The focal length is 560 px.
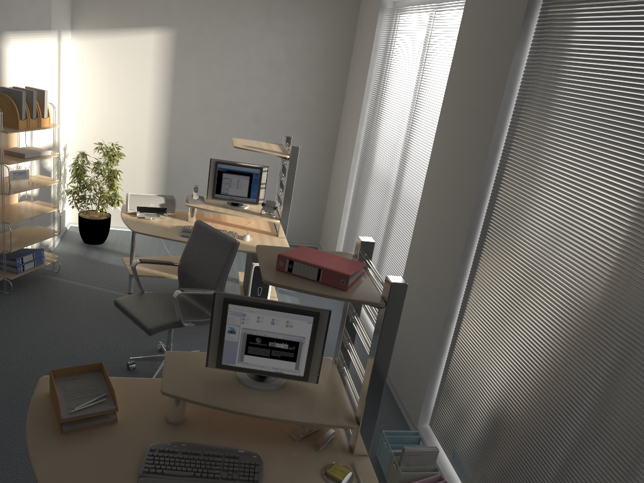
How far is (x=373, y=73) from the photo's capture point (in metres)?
5.73

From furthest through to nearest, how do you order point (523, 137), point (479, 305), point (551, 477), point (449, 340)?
point (449, 340)
point (479, 305)
point (523, 137)
point (551, 477)

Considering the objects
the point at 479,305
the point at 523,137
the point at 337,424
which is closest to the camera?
the point at 337,424

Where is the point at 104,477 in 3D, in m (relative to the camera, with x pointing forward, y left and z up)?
(2.10, 0.82, -0.89)

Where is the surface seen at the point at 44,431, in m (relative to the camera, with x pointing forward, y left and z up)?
(2.28, 1.13, -0.78)

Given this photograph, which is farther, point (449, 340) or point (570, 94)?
point (449, 340)

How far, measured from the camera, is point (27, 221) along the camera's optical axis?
5.33 meters

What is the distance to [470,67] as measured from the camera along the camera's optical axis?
354 cm

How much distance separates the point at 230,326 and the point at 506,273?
1.55m

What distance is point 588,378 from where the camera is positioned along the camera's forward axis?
2.38 metres

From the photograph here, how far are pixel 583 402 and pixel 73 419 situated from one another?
2145 mm

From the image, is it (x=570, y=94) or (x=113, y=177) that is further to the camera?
(x=113, y=177)

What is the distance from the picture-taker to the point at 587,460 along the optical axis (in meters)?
2.35

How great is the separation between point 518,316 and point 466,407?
0.77m

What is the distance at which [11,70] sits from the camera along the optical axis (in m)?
4.72

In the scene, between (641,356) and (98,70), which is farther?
(98,70)

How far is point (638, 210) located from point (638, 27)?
2.50ft

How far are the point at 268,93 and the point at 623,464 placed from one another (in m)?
5.24

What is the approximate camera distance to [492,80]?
10.7ft

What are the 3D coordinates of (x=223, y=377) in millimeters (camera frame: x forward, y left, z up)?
(2567, 453, -624)

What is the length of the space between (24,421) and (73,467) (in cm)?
150

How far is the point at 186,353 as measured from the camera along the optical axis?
270 centimetres

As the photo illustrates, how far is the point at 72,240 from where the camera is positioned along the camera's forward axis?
6045 millimetres
